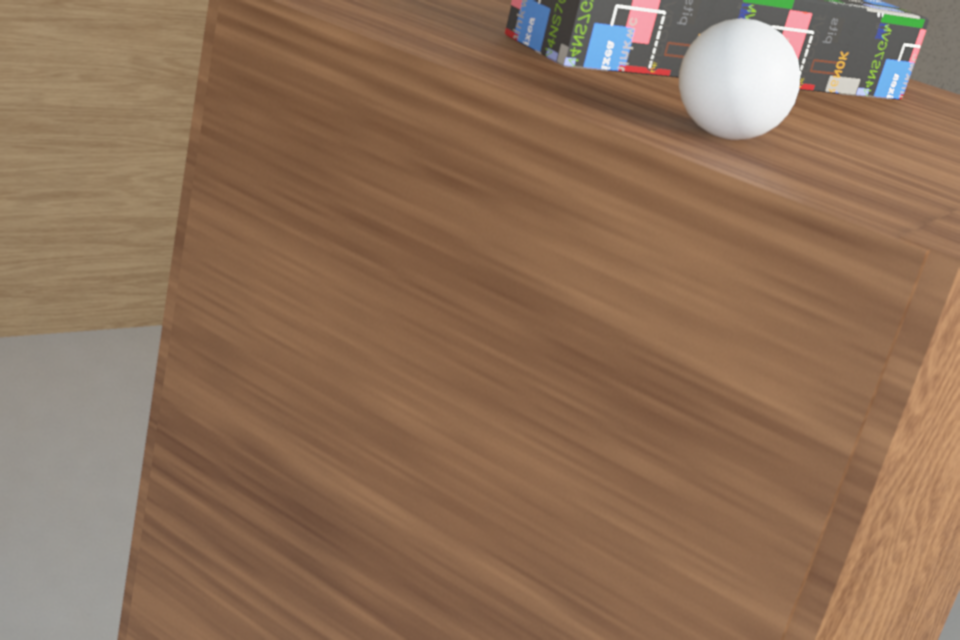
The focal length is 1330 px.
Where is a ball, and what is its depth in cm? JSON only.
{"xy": [739, 79], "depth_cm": 41.3}
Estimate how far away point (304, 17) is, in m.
0.473
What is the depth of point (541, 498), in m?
0.455
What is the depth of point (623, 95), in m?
0.465
